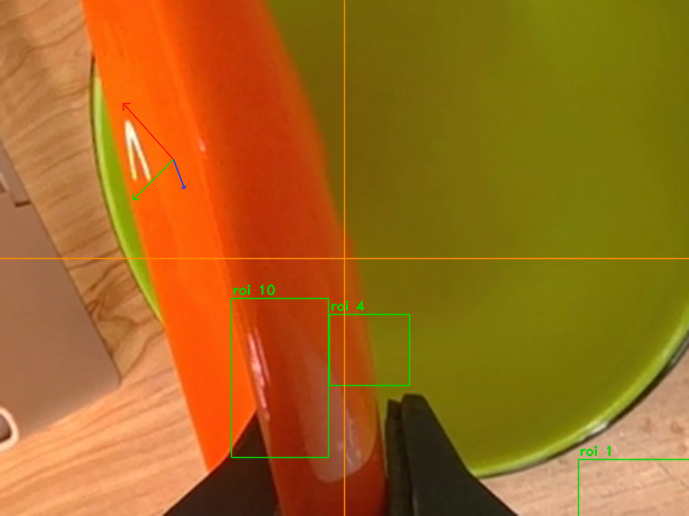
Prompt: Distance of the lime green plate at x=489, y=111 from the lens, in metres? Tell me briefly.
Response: The camera is 0.196 m from the lime green plate at x=489, y=111.

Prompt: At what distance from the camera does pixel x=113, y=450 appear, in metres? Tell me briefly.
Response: Its depth is about 0.298 m.

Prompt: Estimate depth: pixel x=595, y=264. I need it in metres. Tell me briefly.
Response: That's 0.188 m.

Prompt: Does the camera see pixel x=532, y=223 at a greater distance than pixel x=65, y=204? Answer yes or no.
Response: No

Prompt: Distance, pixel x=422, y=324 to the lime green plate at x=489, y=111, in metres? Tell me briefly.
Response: Around 0.051 m, point to point.

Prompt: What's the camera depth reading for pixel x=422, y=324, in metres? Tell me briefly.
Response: Depth: 0.213 m.

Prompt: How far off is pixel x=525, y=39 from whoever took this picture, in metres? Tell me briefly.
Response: 0.187 m from the camera.

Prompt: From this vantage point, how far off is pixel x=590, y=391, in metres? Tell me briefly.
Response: 0.189 m.

